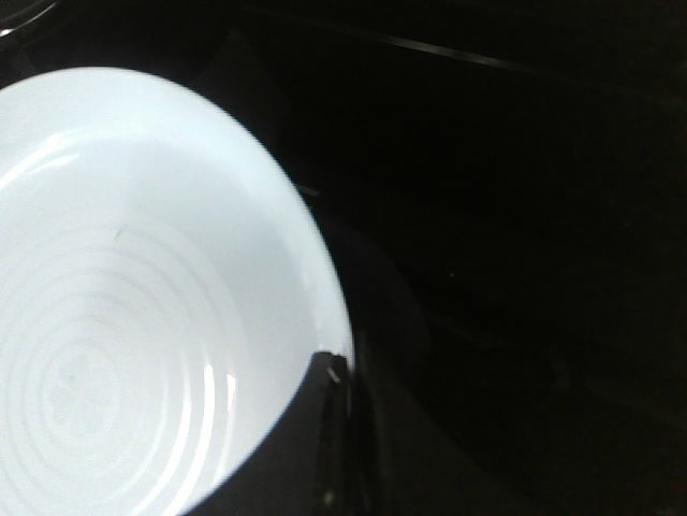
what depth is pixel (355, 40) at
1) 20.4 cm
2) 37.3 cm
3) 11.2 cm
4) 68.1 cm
1)
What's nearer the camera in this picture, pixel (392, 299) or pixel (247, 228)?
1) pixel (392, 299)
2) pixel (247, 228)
2)
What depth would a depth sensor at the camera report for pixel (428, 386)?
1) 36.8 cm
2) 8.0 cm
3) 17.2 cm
3)
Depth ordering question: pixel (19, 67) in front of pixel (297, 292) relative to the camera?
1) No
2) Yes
1)
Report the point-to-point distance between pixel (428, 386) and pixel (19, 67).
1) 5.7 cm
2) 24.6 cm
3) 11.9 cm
2)
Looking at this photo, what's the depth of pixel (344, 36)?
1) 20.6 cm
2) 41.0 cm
1)
